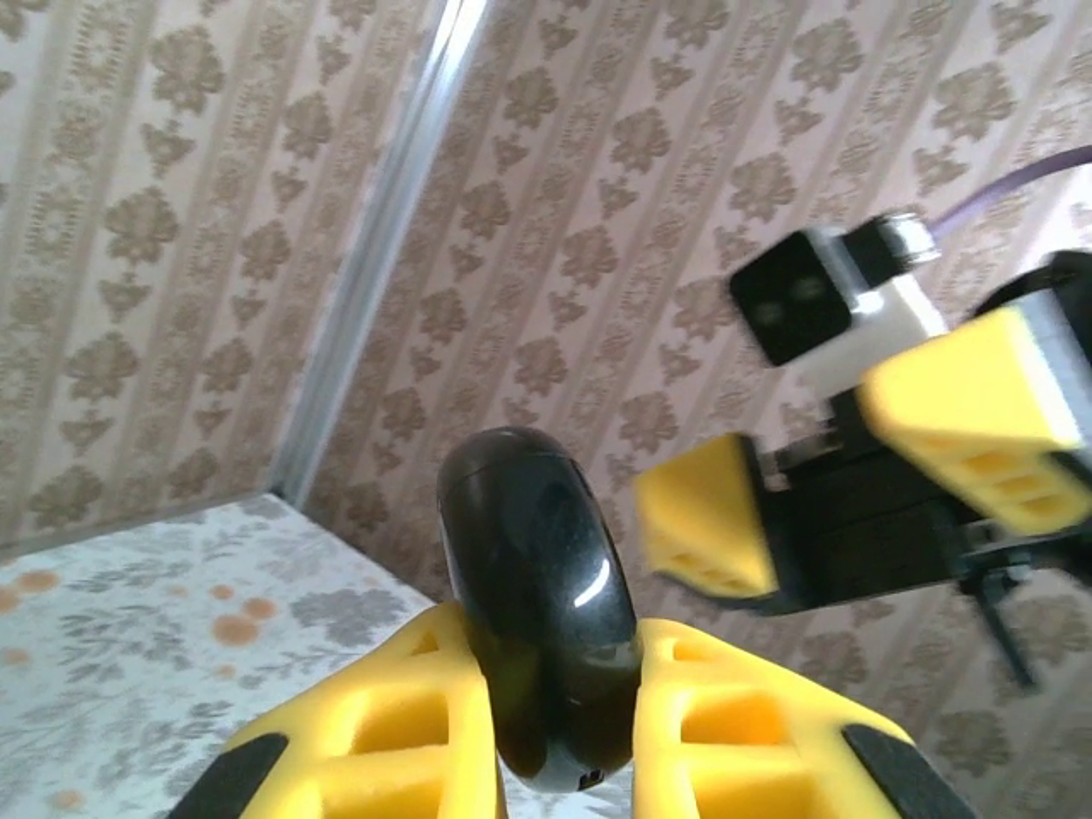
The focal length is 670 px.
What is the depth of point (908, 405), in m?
0.137
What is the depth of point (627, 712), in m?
0.075
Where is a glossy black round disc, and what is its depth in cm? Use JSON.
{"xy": [534, 591], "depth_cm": 7.1}
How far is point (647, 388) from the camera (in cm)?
72.8
